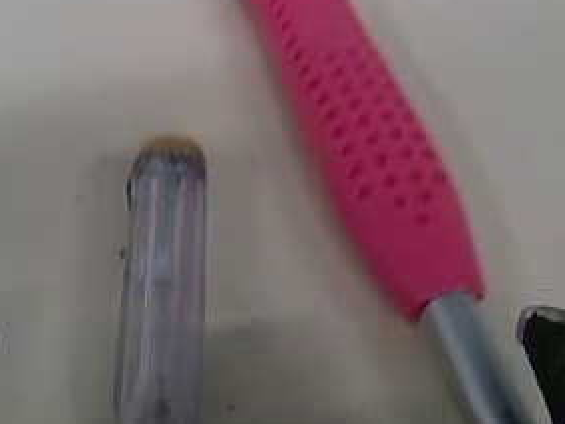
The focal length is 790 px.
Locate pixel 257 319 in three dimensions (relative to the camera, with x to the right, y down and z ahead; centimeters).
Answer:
(-0.4, 1.7, 12.4)

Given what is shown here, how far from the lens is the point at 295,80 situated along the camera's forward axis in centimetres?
15.5

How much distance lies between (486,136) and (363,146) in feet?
0.086

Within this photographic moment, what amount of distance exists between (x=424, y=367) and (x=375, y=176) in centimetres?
3.5

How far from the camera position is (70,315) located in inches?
4.67

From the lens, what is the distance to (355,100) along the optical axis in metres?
0.151

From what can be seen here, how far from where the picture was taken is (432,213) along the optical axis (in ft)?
0.444

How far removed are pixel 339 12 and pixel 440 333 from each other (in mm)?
75

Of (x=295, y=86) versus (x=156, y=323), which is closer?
(x=156, y=323)

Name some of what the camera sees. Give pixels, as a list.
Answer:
- clear-handled screwdriver (158, 341)

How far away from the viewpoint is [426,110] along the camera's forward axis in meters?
0.156

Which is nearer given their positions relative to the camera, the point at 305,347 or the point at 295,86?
the point at 305,347

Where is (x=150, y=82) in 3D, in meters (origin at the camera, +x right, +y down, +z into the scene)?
(-0.026, -0.025, 0.153)

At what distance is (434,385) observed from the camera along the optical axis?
123 millimetres

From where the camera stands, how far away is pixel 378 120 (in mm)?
148

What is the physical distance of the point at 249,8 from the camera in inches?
6.68

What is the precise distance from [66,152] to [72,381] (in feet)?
0.152

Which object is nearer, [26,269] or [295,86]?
[26,269]
